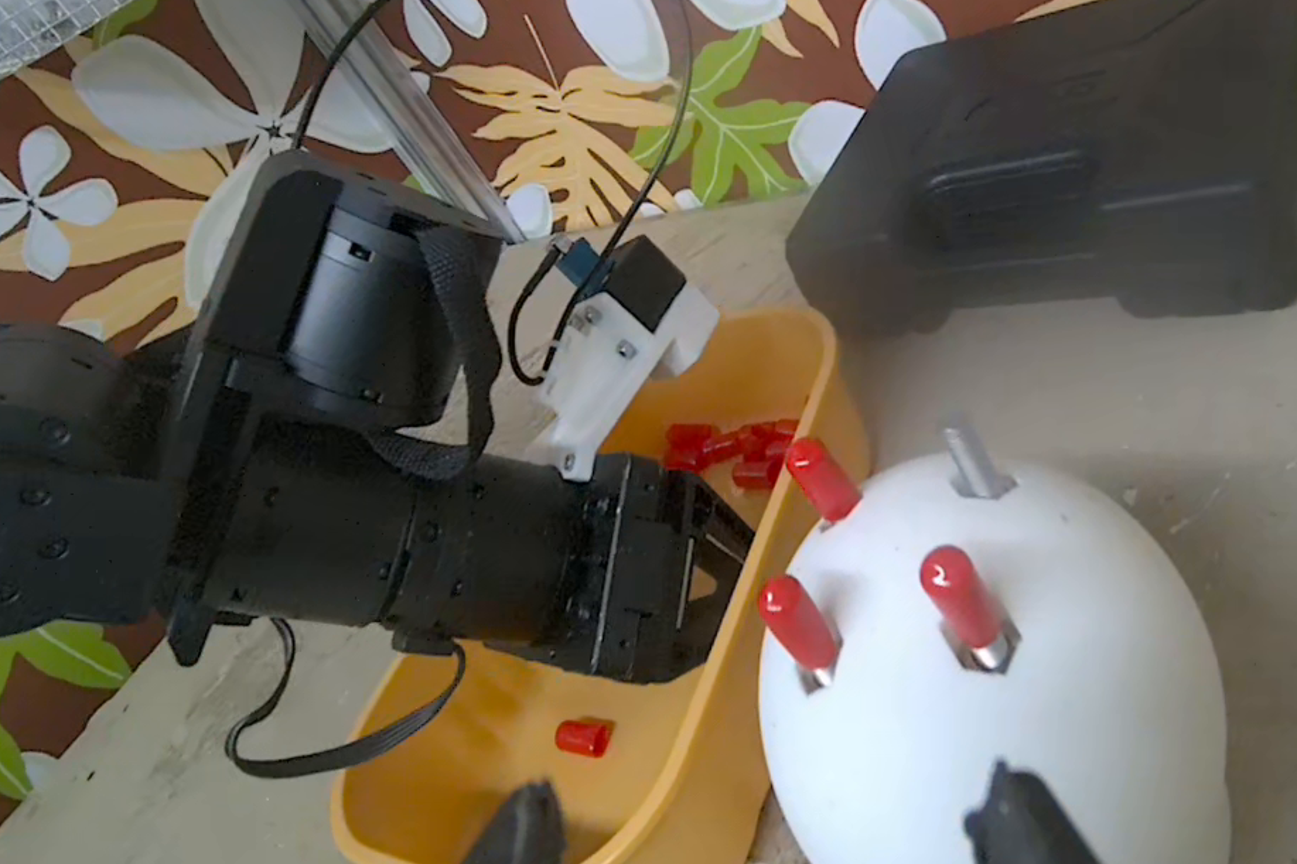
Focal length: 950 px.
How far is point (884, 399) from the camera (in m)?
0.460
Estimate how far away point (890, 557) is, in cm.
22.5
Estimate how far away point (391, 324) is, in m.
0.266
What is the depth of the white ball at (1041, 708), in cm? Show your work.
True span ~ 10.6 cm
Edges: (766, 748), (1221, 683)
Apparent span = sqrt((1221 - 766)**2 + (748 - 683)**2) = 460 px
Depth = focal length * true span / apparent span = 950 * 10.6 / 460 = 21.9 cm
